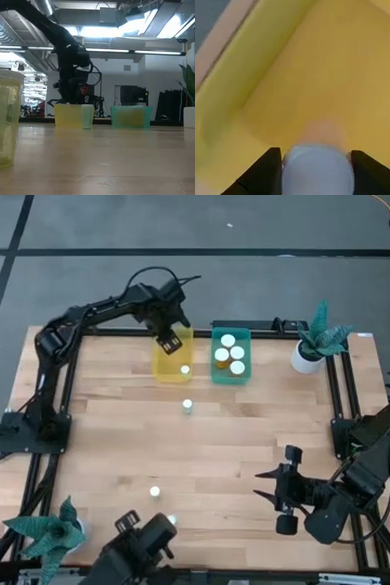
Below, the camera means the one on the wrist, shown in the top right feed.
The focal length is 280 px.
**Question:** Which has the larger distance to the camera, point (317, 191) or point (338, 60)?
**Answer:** Point (338, 60) is deeper.

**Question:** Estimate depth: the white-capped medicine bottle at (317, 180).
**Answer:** It's 91 mm away.

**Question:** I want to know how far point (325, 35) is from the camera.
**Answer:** Estimated at 168 mm.

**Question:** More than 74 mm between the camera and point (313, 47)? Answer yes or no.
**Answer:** yes

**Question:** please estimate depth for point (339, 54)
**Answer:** 168 mm, roughly.

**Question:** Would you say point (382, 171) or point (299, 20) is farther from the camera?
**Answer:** That would be point (299, 20).

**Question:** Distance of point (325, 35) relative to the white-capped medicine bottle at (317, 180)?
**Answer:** About 101 mm, straight-line.

